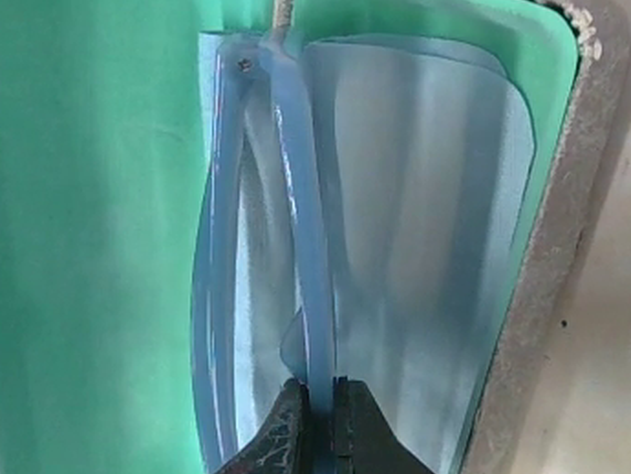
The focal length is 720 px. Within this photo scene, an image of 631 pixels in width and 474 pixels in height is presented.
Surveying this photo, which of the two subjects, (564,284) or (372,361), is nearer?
(564,284)

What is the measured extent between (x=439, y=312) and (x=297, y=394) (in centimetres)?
3.2

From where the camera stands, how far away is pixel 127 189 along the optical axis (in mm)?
148

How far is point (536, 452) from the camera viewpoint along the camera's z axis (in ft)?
0.45

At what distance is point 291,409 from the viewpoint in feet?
0.40

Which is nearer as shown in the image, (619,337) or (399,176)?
(619,337)

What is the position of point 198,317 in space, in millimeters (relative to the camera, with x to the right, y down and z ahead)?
(-26, 18, 161)

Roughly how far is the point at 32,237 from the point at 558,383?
0.10 m

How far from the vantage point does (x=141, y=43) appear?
14.0 centimetres

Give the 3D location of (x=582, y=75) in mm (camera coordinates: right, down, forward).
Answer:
(37, -22, 100)

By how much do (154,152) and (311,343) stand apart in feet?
0.17

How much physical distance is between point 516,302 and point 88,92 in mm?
85

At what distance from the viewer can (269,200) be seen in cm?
15.0

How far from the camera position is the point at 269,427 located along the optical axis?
112mm

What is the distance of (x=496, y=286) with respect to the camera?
128 millimetres

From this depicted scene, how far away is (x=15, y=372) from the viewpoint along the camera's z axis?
0.14 metres

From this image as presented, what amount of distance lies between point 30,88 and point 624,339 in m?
0.11

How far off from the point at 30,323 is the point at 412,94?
0.08 meters

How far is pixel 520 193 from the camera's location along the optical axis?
0.12 meters

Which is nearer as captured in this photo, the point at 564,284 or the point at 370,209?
the point at 564,284

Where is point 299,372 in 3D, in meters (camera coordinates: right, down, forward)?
(-0.003, 0.027, 0.141)
